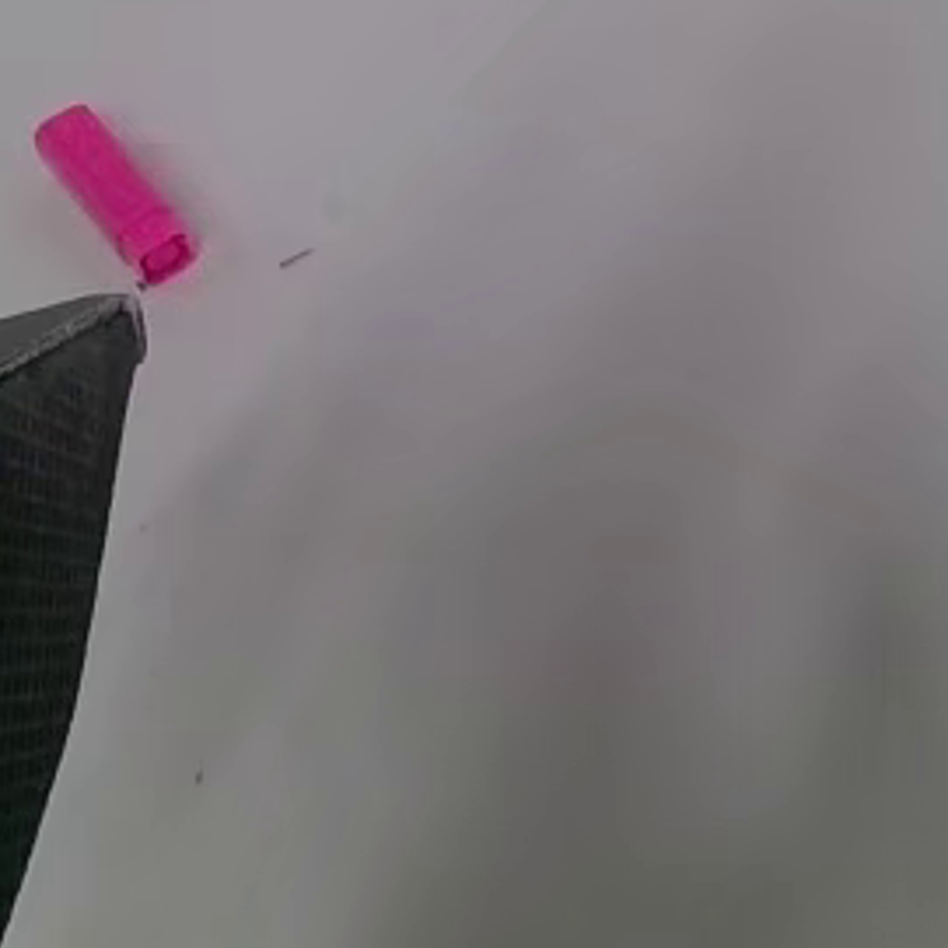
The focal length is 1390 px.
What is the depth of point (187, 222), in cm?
19.7
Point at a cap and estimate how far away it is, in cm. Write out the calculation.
Location: (113, 194)
Opposite edges: (54, 112), (178, 273)
Size in pixels = √((178 - 54)² + (273 - 112)²) = 203 px
True size ≈ 3.0 cm
Depth = focal length · true size / size in pixels = 1390 · 3.0 / 203 = 20.5 cm
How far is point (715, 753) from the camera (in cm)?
15.1
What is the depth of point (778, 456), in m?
0.170
